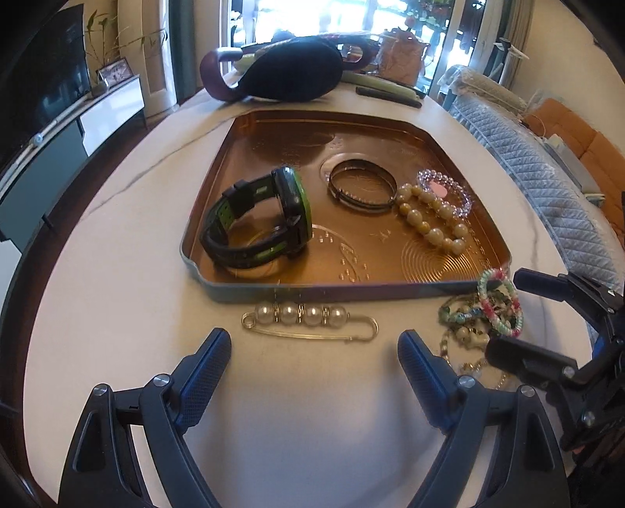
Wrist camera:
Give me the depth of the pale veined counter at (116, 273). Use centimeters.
Around 13.2 centimeters

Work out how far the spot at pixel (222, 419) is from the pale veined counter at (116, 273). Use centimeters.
Around 12.6 centimeters

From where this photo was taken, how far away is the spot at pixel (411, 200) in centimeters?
Around 20.2 centimeters

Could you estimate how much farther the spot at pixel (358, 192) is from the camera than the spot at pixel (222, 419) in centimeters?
Around 10.4 centimeters

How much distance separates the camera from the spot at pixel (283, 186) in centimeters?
Around 13.6 centimeters

